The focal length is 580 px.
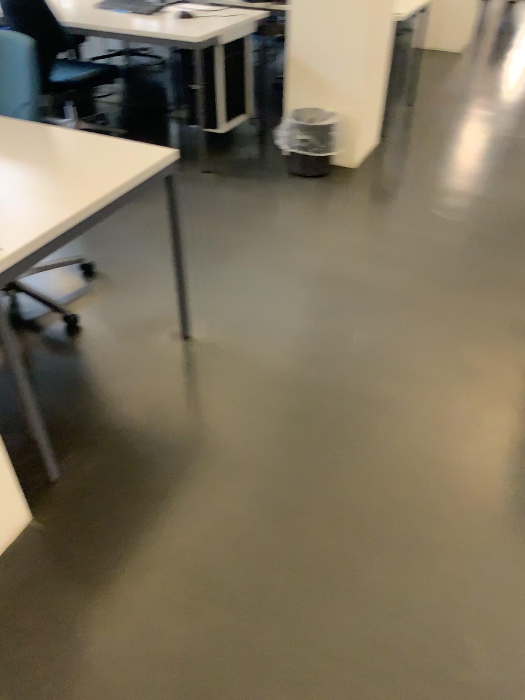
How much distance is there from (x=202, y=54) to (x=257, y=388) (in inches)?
89.1

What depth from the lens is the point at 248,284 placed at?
2578mm

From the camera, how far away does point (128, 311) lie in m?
2.41

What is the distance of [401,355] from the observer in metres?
2.21

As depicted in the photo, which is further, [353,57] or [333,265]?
[353,57]

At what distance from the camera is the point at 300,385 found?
81.6 inches

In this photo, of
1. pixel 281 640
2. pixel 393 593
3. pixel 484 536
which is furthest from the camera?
pixel 484 536

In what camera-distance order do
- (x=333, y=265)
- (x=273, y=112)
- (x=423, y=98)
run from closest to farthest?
(x=333, y=265)
(x=273, y=112)
(x=423, y=98)

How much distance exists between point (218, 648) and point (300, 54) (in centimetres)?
308

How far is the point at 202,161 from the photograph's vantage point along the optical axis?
3.68m

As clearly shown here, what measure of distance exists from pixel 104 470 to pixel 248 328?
84 centimetres

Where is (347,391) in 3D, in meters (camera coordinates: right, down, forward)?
(0.30, 0.17, 2.05)

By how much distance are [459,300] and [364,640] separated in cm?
155

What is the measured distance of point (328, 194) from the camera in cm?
330

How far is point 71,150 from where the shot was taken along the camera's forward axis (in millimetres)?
1857

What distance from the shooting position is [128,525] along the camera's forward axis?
162 cm

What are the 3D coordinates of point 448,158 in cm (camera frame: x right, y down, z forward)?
(119, -117, 372)

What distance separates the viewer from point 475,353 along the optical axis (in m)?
2.22

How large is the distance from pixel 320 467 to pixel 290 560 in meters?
0.33

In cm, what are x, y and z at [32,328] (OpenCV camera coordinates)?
(-91, -6, 231)

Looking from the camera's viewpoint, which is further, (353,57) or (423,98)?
(423,98)

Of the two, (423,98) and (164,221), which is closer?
(164,221)

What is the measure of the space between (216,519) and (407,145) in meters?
3.11
